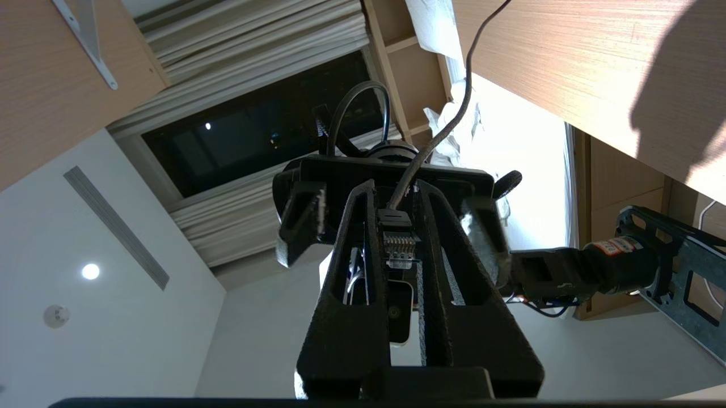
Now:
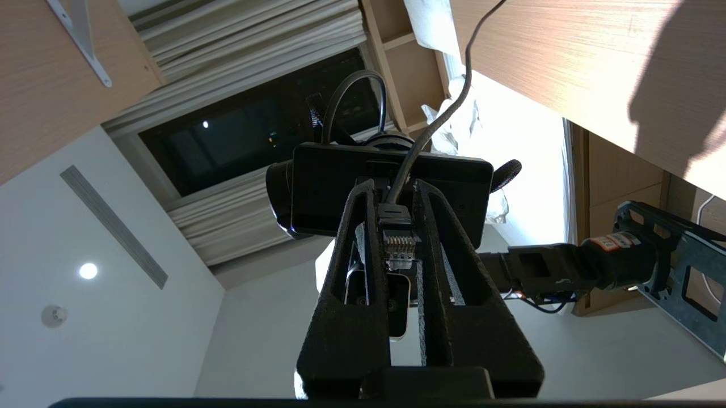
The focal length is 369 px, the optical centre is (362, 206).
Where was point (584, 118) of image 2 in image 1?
[586, 124]
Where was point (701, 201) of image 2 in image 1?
[703, 206]
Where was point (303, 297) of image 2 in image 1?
[304, 298]
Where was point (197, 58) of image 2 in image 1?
[200, 60]
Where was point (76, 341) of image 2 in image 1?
[78, 342]
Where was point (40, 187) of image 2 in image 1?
[44, 187]
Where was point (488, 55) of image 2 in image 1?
[491, 60]
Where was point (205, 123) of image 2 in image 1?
[208, 125]
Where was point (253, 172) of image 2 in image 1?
[255, 174]
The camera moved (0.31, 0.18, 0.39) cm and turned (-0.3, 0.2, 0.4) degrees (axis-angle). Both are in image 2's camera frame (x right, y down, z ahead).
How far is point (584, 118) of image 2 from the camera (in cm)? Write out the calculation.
Match in image 1: (586, 124)
Lens distortion: small
With the camera's turn undone = (586, 124) rotated by (0.3, -0.2, -0.4) degrees = (584, 121)
Disparity in y = 121 - 118 = 3 px, too small to triangulate
Depth by eye ~ 61.3 cm
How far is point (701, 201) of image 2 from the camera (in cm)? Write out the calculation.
Match in image 1: (703, 206)
Lens distortion: small
With the camera's turn undone = (703, 206) rotated by (0.3, -0.2, -0.4) degrees = (701, 202)
Disparity in y = 202 - 201 = 1 px, too small to triangulate
Depth by eye ~ 145.7 cm
